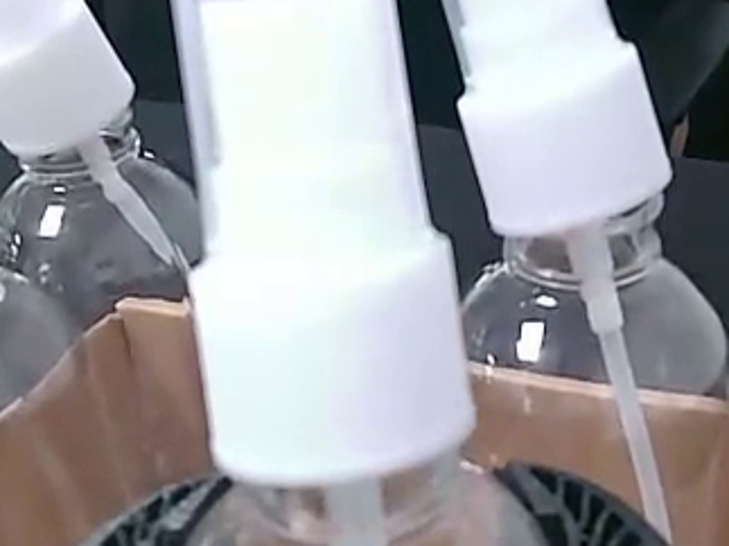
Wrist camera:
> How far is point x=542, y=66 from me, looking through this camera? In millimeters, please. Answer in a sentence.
From where the picture was taken, point x=542, y=66 is about 109 millimeters away.
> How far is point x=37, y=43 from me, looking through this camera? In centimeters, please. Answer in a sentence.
The range from the camera to point x=37, y=43 is 14.7 centimeters.
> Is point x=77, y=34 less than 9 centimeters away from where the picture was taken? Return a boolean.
False
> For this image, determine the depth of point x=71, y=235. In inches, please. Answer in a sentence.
Relative to the camera, point x=71, y=235 sits at a depth of 6.3 inches.
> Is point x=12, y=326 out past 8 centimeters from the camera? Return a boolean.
True
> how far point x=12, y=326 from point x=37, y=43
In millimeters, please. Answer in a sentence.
A string stretched from point x=12, y=326 to point x=37, y=43 would measure 40 millimeters.
